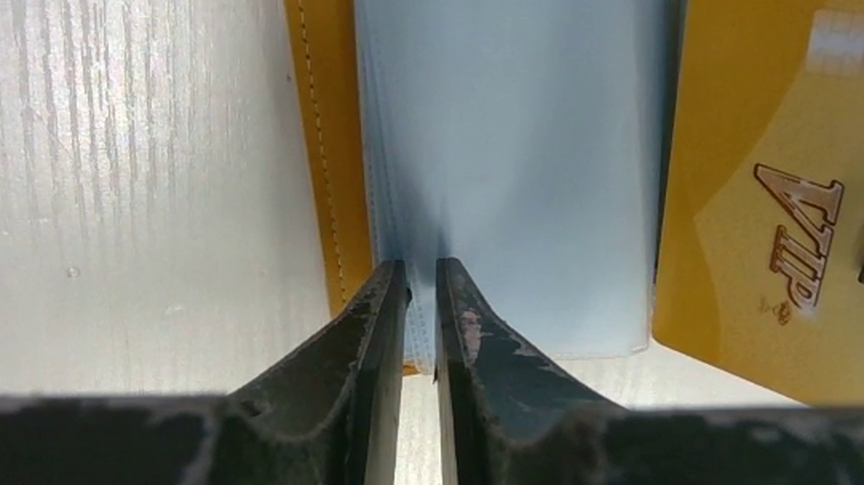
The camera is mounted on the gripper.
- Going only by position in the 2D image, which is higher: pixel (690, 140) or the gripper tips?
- pixel (690, 140)
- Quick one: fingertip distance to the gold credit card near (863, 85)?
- 90 mm
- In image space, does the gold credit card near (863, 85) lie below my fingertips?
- no
